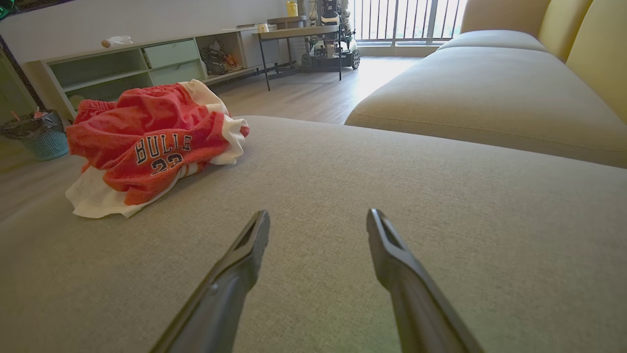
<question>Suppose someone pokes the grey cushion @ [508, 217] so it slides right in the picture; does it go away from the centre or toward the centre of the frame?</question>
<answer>away from the centre</answer>
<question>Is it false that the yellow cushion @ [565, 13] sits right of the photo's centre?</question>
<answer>no</answer>
